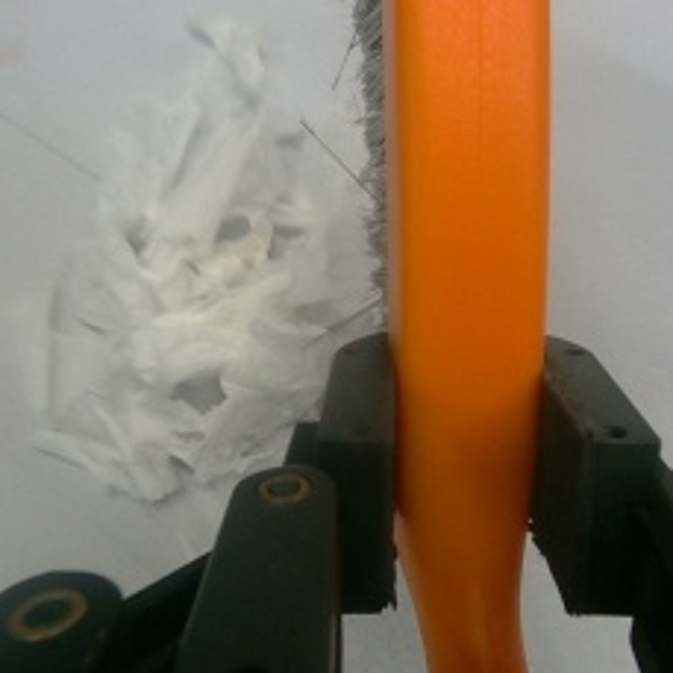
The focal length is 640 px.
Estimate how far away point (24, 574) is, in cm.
19.5
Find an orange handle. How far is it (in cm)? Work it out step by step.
Pixel: (465, 45)
Edge pixels: (395, 352), (542, 352)
Apparent size = 542 - 395 = 147 px
Physical size ~ 2.1 cm
Depth = focal length * physical size / apparent size = 640 * 2.1 / 147 = 9.1 cm
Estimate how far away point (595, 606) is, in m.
0.079
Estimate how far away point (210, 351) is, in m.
0.209
